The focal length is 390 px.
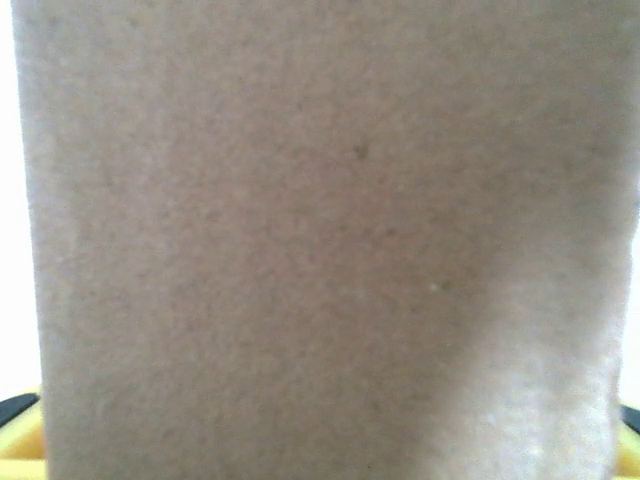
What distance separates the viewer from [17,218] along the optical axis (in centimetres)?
26.2

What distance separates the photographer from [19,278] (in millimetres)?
269

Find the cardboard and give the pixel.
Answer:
[320, 240]
